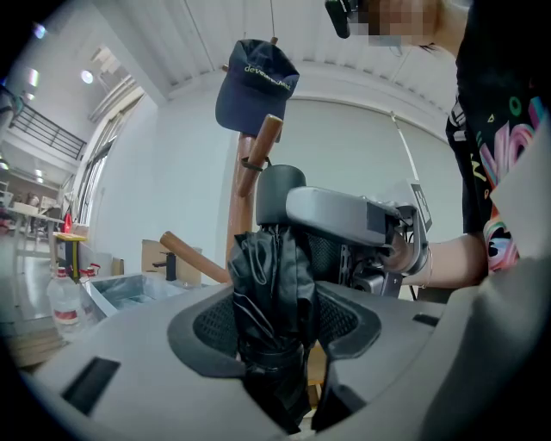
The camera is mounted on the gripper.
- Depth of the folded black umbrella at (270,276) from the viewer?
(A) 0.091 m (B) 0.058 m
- (A)
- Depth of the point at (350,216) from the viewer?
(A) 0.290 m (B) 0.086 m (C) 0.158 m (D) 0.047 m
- (B)
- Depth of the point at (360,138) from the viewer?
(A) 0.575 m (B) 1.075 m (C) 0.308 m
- (B)
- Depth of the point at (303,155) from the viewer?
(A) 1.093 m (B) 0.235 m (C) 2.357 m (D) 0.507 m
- (A)
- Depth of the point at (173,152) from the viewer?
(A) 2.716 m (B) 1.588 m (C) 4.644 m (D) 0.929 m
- (D)
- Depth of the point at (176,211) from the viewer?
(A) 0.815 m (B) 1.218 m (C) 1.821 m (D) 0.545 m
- (A)
